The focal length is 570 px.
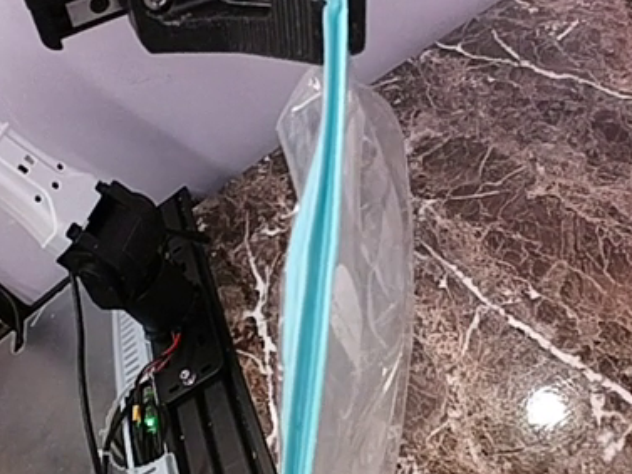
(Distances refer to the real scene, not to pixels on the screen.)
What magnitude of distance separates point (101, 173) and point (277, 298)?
0.978ft

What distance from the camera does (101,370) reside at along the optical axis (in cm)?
54.8

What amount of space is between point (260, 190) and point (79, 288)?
26.5 cm

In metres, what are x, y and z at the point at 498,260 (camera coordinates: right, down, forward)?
(0.134, 0.016, 0.409)

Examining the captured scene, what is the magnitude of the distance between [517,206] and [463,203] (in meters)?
0.048

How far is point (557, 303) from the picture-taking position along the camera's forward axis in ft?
1.185

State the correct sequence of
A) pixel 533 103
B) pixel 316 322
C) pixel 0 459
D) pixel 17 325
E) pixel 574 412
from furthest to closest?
1. pixel 17 325
2. pixel 0 459
3. pixel 533 103
4. pixel 574 412
5. pixel 316 322

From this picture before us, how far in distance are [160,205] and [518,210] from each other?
1.450 feet

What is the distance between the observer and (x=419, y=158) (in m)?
0.528

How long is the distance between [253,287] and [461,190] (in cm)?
20.5

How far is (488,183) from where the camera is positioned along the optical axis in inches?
18.25

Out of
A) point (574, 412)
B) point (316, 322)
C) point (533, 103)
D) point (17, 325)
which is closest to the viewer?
point (316, 322)

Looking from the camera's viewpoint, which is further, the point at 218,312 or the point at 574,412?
the point at 218,312

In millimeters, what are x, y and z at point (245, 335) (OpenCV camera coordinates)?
(-60, 85, 487)

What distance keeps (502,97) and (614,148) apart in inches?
5.48

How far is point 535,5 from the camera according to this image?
0.605 meters

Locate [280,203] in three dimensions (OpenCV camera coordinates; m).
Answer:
(-0.036, -0.034, 0.587)

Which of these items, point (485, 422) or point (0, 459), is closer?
point (485, 422)

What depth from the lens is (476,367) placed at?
0.361 metres

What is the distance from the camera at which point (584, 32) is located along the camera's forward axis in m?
0.531

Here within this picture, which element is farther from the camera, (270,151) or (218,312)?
(270,151)

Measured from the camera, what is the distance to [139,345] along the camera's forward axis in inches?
21.39

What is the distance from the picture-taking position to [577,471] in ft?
0.931
